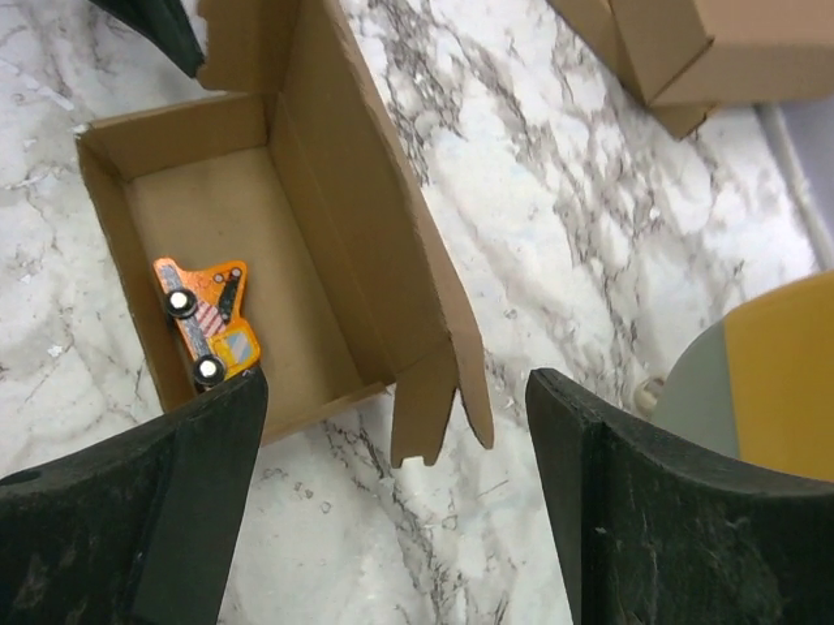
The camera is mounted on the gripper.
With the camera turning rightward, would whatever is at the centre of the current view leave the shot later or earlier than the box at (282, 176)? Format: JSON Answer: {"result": "later"}
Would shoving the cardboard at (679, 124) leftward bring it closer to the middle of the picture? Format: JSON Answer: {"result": "yes"}
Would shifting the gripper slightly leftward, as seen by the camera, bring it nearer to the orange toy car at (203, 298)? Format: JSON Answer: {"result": "yes"}
